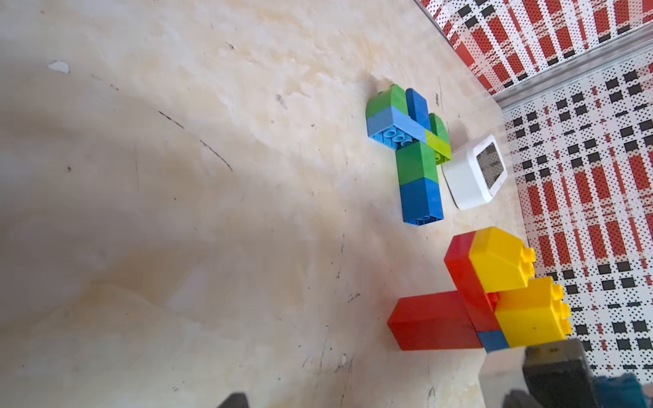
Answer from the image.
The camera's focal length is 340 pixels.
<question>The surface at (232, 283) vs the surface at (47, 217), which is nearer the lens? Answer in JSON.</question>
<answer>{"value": "surface at (47, 217)"}</answer>
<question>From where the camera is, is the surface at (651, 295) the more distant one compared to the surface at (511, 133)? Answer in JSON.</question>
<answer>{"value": false}</answer>
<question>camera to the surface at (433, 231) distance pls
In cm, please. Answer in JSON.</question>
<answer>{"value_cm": 39.5}</answer>
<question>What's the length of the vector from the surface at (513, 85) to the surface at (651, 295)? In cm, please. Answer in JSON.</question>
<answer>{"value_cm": 52.2}</answer>
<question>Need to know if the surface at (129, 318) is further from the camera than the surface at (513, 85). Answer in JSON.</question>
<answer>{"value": false}</answer>
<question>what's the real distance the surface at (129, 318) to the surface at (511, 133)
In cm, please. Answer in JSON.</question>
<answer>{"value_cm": 89.2}</answer>
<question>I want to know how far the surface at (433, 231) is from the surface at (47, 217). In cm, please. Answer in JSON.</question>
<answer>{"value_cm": 34.0}</answer>
